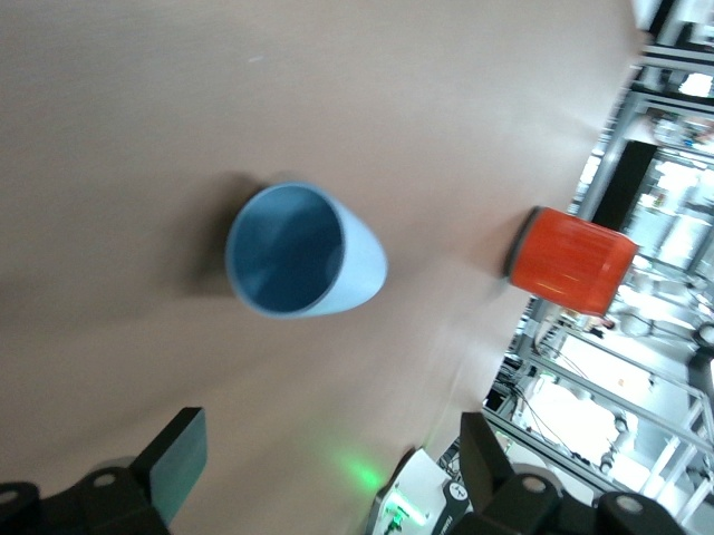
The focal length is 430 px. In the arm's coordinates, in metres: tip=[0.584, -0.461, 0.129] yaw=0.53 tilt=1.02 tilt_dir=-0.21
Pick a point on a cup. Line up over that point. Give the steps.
Cup: at (302, 251)
Where the gripper would land: (153, 295)
Error right in the picture ≈ 0.103 m
Error up in the picture ≈ -0.032 m, after correcting for the viewing angle (in raw pixels, the point is above the landing spot)
Picture right, in the arm's axes = (cos(yaw), sin(yaw)) = (cos(0.53), sin(0.53)) = (0.863, 0.506)
Picture up, in the arm's axes = (-sin(yaw), cos(yaw)) = (-0.506, 0.863)
Move = error right * picture right + error up * picture up = 0.103 * (0.863, 0.506) + (-0.032) * (-0.506, 0.863) = (0.105, 0.025) m
Target = tip + move = (0.584, -0.461) + (0.105, 0.025) = (0.689, -0.436) m
Length of the move = sqrt(0.105^2 + 0.025^2) = 0.108 m
Lined up already (within 0.02 m)? 0.108 >= 0.02, so no
